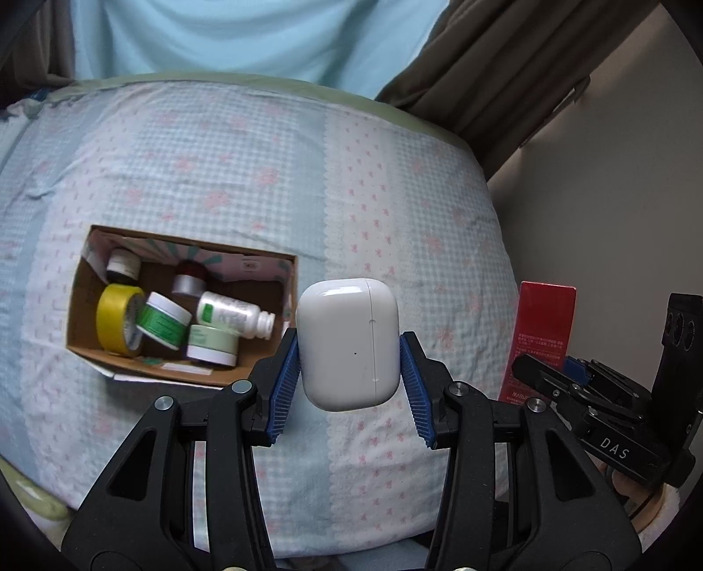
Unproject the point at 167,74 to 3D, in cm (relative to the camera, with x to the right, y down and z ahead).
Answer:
(-49.2, -51.8, 45.1)

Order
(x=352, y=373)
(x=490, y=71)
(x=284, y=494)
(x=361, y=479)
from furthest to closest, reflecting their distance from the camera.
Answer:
1. (x=490, y=71)
2. (x=361, y=479)
3. (x=284, y=494)
4. (x=352, y=373)

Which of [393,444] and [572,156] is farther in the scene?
[572,156]

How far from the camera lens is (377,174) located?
0.565 meters

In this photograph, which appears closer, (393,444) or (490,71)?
(393,444)

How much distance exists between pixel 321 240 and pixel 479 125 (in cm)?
73.1

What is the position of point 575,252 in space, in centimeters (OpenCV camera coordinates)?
(63.5, -4.6, 57.5)

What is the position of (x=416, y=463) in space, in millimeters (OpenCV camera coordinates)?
(113, 339, 373)

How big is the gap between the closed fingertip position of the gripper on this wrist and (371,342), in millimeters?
29

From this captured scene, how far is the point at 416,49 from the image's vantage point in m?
0.666

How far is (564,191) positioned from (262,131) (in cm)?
84.0

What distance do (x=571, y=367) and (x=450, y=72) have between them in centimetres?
73.8

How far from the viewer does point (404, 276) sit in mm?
503

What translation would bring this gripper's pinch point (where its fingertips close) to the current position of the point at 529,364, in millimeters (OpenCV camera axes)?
(122, 31, 18)

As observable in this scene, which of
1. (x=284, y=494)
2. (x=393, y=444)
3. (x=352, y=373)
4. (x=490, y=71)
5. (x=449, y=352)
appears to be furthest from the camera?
(x=490, y=71)

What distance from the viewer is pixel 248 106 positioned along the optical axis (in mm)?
506

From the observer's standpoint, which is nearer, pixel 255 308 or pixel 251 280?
pixel 255 308

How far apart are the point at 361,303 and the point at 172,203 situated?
1.440ft

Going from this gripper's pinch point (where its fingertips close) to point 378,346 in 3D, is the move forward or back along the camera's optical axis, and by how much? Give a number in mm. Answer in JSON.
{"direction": "back", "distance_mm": 27}

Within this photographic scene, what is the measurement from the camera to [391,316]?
0.353 feet

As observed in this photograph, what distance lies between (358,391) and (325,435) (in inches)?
12.92

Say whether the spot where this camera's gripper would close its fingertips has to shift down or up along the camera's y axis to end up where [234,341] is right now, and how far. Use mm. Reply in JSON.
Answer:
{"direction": "down", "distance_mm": 59}

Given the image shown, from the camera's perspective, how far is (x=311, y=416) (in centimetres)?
36.1

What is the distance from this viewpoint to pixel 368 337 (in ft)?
0.339

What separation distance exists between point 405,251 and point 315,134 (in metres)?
0.321

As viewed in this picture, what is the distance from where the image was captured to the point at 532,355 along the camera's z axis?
0.148 metres

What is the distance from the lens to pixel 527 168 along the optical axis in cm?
73.8
